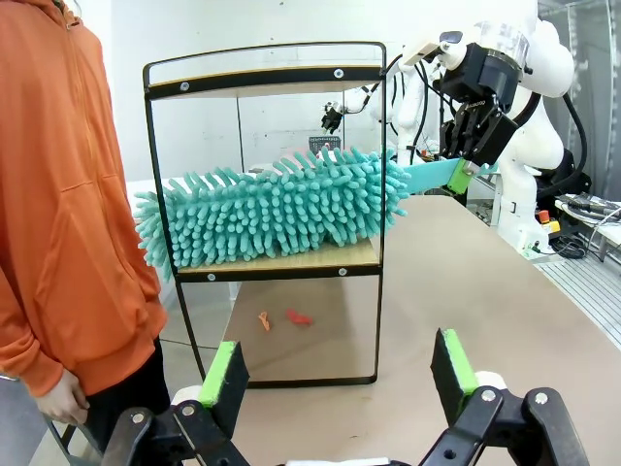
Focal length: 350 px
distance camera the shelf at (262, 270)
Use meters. That's 0.330 m.
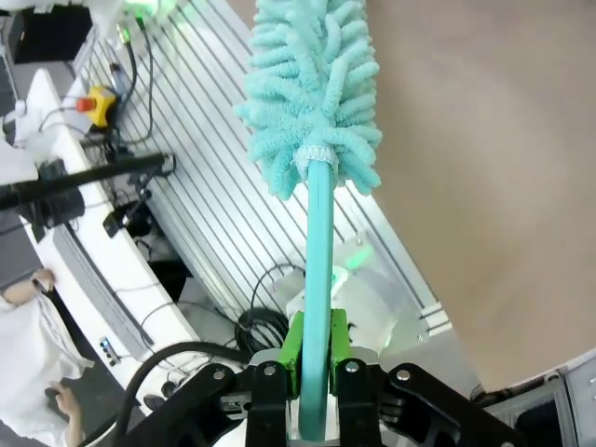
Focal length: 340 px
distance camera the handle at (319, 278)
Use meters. That's 0.120 m.
